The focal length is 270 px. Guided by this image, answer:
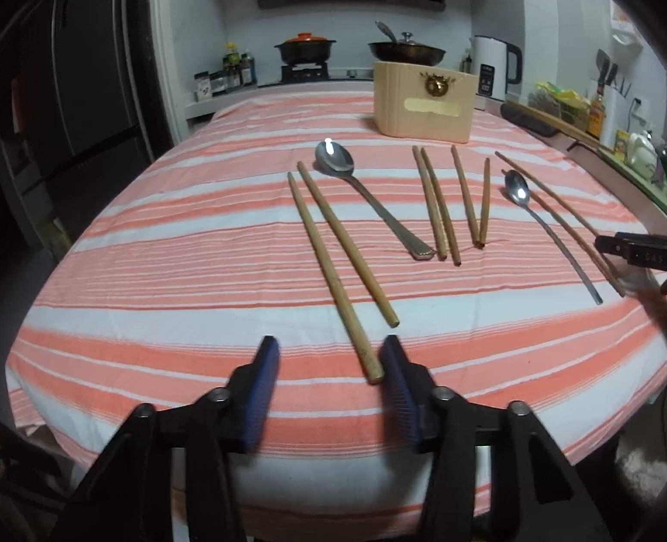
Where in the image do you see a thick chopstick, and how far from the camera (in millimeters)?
[331, 270], 163 millimeters

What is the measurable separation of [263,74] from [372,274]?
1406 millimetres

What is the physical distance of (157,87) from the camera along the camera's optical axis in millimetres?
559

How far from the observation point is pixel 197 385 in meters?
0.109

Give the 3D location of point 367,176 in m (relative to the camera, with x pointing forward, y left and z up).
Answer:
(0.265, -0.036, 0.099)

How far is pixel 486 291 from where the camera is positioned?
0.146 meters

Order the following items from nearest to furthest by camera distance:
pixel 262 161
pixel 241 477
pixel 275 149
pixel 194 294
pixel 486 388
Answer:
pixel 241 477, pixel 486 388, pixel 194 294, pixel 262 161, pixel 275 149

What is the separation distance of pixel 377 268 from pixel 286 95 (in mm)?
722

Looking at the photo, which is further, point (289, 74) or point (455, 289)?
point (289, 74)

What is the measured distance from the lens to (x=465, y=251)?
176 millimetres

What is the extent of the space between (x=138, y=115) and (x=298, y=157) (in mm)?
793

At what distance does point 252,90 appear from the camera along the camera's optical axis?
27.99 inches

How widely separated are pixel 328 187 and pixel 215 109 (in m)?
0.746

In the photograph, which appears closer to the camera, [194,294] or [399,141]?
[194,294]

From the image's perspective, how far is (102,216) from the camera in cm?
26.4

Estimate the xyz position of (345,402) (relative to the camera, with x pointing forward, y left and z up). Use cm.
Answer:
(10.4, -0.5, -5.6)

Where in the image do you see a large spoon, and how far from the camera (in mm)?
[366, 197], 229 mm

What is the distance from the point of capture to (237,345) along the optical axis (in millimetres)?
127

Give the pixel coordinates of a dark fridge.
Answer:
(72,97)

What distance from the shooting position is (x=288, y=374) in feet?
0.378

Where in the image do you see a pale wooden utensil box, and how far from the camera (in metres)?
[424,104], 0.336 metres
